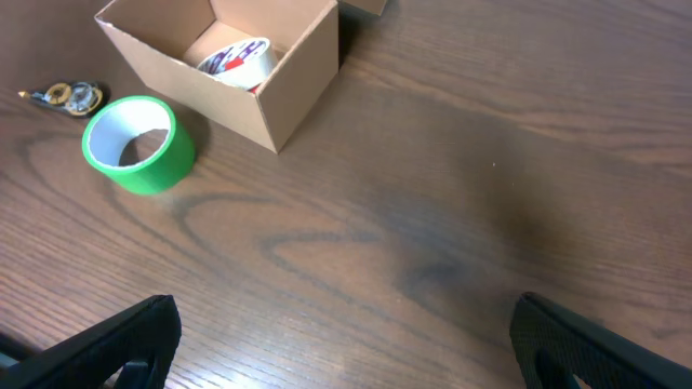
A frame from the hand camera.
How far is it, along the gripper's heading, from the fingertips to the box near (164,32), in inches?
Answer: 14.4 in
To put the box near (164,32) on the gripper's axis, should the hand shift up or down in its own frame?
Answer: up
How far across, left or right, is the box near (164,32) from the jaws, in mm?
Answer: left by 206 mm
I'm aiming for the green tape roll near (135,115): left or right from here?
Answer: left
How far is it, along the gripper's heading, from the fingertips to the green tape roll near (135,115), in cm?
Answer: 29.3 cm
